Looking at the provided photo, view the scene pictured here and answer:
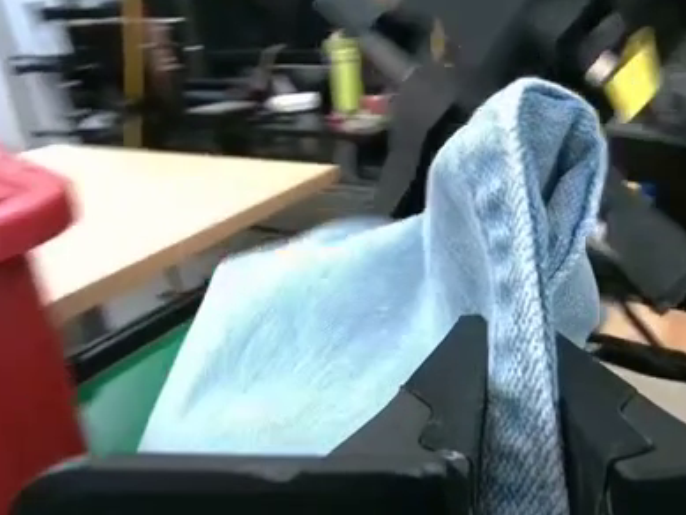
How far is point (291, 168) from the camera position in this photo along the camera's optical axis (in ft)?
3.295

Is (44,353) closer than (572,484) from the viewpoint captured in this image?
No

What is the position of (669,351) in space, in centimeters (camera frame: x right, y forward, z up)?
(25.0, 40.6, -7.3)

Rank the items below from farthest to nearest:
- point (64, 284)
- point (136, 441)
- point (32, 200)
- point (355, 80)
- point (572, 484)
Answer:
point (355, 80) → point (64, 284) → point (136, 441) → point (32, 200) → point (572, 484)

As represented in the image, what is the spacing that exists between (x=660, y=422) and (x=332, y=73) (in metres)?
2.081

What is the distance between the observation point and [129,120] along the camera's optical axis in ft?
6.368

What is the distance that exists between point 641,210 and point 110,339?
0.493 meters

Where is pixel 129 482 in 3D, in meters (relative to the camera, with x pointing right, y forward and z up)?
(-0.013, 0.038, -0.014)

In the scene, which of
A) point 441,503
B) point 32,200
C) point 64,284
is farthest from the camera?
point 64,284

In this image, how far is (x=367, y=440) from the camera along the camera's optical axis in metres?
0.064

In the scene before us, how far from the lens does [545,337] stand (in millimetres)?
81

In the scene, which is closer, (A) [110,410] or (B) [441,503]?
(B) [441,503]

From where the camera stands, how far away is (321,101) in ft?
6.863

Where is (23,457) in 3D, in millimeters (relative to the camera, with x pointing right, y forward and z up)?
(-147, 294, -93)

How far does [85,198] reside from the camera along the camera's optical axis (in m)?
0.927

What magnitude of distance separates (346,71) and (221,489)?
204.4 cm

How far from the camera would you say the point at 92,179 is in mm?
1039

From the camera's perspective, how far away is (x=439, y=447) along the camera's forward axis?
60mm

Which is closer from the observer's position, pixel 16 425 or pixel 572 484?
pixel 572 484

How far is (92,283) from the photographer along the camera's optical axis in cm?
63.7

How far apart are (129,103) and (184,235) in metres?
1.371

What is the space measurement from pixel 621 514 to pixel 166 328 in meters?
0.566

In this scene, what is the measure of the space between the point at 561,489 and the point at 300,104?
6.887 ft
